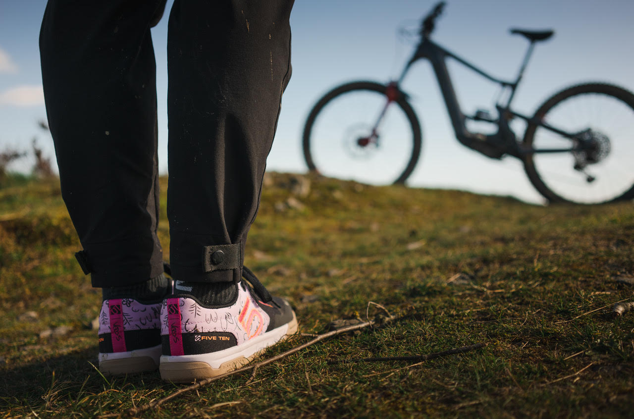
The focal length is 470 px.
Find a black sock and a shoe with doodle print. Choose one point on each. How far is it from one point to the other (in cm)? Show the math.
Black sock: pixel (140, 290), depth ≈ 53.6 cm
Shoe with doodle print: pixel (221, 331), depth ≈ 49.0 cm
Offset in the image plane ≈ 10.7 cm
Depth offset = 53.6 − 49.0 = 4.6 cm
Distance = √(offset in the image plane² + depth offset²) = √(10.7² + 4.6²) = 11.6 cm
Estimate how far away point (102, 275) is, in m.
0.512
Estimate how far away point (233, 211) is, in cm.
47.2
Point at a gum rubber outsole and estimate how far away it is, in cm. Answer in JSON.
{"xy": [206, 369], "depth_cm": 47.3}
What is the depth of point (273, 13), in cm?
46.0
